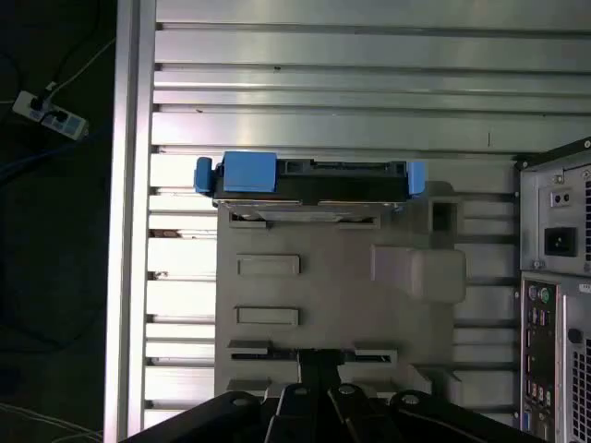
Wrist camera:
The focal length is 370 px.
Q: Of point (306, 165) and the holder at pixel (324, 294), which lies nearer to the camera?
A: That's point (306, 165).
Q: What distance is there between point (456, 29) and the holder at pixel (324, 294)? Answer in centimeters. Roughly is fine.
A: That's roughly 28 cm.
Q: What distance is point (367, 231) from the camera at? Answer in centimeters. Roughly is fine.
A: Estimated at 33 cm.
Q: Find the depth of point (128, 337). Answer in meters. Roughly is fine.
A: I'd estimate 0.34 m.
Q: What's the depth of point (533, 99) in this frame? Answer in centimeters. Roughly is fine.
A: It's roughly 35 cm from the lens.
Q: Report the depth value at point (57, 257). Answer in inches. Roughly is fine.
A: Approximately 46 in.
